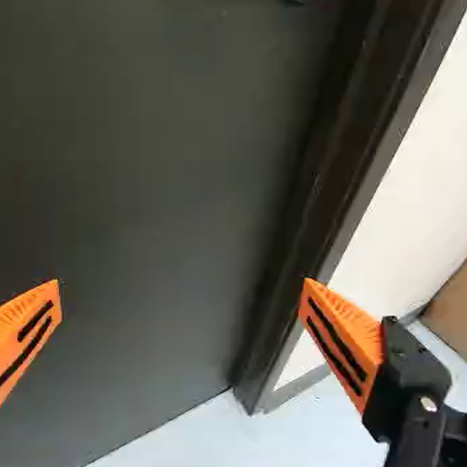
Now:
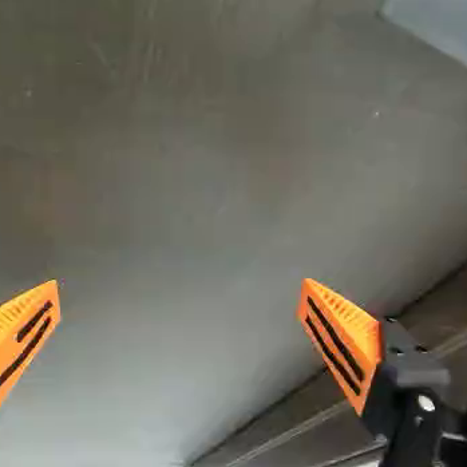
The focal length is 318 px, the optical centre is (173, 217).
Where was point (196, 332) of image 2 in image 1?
[188, 203]
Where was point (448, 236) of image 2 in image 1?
[299, 75]
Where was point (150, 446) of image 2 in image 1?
[193, 355]
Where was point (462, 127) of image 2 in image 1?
[269, 6]
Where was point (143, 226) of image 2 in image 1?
[134, 120]
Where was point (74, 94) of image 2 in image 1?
[82, 43]
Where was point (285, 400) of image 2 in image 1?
[270, 257]
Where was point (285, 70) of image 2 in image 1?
[175, 1]
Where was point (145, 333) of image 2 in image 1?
[157, 216]
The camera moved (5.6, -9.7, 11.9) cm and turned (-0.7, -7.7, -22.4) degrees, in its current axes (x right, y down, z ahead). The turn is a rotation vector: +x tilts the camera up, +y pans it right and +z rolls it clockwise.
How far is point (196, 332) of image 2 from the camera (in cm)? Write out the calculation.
Same point in image 1: (188, 203)
Lens distortion: small
Corrected for the turn = (188, 203) rotated by (0.7, 7.7, 22.4) degrees = (235, 214)
Shift in y = 214 - 332 = -118 px
Pixels from centre = 214 - 217 = -3 px
Depth = (focal length × move down - pixels from centre × move ahead) / shift = (318 × (-9.7) - (-3) × 11.9) / (-118) = (-3084.6 - (-35.7)) / (-118) = -3048.9 / (-118) = 25.8 cm
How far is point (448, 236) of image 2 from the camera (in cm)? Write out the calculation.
Same point in image 1: (299, 75)
Lens distortion: small
Corrected for the turn = (299, 75) rotated by (0.7, 7.7, 22.4) degrees = (402, 132)
Shift in y = 132 - 236 = -104 px
Pixels from centre = 132 - 217 = -85 px
Depth = (focal length × move down - pixels from centre × move ahead) / shift = (318 × (-9.7) - (-85) × 11.9) / (-104) = (-3084.6 - (-1011.5)) / (-104) = -2073.1 / (-104) = 19.9 cm
